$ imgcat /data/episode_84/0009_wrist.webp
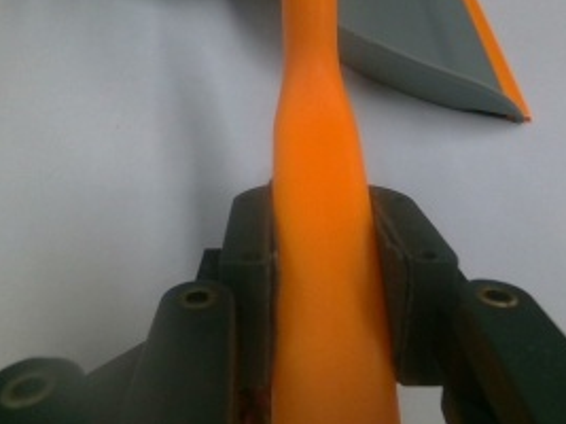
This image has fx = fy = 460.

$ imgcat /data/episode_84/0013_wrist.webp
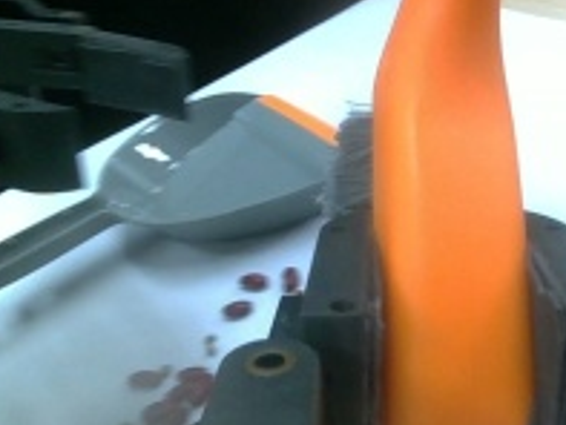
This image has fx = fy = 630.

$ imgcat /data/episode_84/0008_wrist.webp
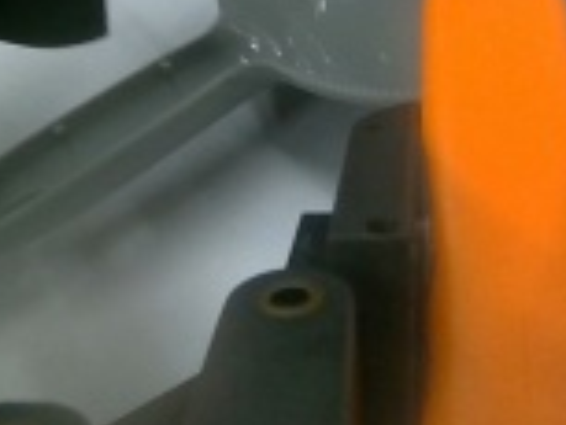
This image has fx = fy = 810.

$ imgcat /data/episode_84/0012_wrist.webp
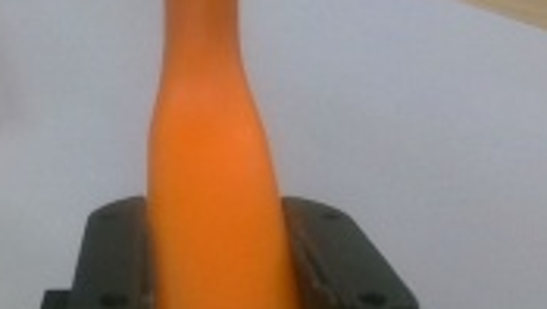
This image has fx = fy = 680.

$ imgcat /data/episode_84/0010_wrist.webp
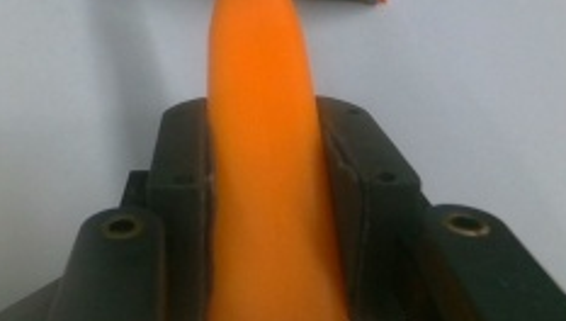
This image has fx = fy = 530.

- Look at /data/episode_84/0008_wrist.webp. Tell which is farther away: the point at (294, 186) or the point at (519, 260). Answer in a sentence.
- For the point at (294, 186) versus the point at (519, 260), the deeper object is the point at (294, 186).
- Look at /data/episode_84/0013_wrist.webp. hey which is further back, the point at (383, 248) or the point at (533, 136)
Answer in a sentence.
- Comparing the point at (533, 136) and the point at (383, 248), the more distant object is the point at (533, 136).
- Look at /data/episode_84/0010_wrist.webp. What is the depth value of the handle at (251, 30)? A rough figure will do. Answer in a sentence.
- The distance from the camera to the handle at (251, 30) is 9 centimeters.
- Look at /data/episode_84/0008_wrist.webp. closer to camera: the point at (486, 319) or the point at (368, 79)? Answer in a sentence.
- The nearer to the camera, of the point at (486, 319) and the point at (368, 79), is the point at (486, 319).
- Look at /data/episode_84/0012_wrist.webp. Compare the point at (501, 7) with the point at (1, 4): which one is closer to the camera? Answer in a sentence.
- Between the point at (501, 7) and the point at (1, 4), the one closer to the camera is the point at (1, 4).
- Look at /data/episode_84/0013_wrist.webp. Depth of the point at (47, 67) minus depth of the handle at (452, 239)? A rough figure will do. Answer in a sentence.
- The extra depth of the point at (47, 67) over the handle at (452, 239) is 15 centimeters.
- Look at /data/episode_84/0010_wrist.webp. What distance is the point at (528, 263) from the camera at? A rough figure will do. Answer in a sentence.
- The range from the camera to the point at (528, 263) is 7 centimeters.
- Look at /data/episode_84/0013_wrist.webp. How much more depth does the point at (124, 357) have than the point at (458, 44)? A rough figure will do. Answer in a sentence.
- Measured from the camera, the point at (124, 357) sits behind the point at (458, 44) by 25 centimeters.
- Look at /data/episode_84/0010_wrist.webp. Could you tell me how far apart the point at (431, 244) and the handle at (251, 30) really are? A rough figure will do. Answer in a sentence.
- The Euclidean distance from the point at (431, 244) to the handle at (251, 30) measures 4 centimeters.
